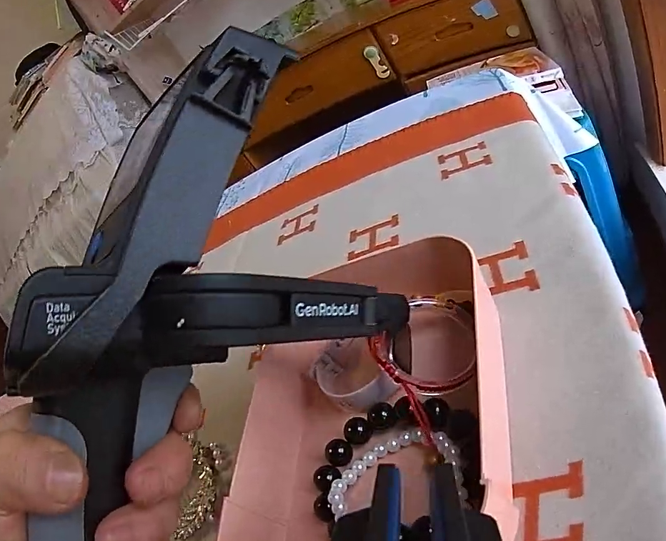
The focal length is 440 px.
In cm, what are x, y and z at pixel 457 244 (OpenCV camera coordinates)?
(6.5, -1.5, 22.6)

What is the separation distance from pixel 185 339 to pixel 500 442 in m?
0.130

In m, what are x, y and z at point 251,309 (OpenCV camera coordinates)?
(-0.022, 0.010, 0.117)

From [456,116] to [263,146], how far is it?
2.980ft

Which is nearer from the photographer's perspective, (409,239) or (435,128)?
(409,239)

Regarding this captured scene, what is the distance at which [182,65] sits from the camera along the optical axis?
5.115 ft

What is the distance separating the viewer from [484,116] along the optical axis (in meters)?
0.409

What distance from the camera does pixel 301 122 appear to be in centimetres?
115.7

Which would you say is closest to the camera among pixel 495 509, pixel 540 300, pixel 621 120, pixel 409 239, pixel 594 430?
pixel 495 509

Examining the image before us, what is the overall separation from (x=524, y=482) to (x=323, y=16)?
1.613 metres

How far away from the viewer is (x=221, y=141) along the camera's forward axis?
126 mm

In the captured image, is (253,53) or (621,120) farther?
(621,120)

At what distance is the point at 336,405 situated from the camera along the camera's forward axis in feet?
0.819

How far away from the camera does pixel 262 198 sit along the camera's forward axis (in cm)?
56.0

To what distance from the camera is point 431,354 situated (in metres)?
0.237

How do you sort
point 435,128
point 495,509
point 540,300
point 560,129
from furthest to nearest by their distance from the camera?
point 560,129
point 435,128
point 540,300
point 495,509

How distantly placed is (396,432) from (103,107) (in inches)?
61.45

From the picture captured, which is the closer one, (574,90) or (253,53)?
(253,53)

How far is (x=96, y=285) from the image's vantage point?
0.330 feet

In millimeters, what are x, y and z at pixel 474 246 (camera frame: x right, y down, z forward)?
(94, -18, 284)

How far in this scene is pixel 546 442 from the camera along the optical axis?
16.8 cm

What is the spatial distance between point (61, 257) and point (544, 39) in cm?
178.1
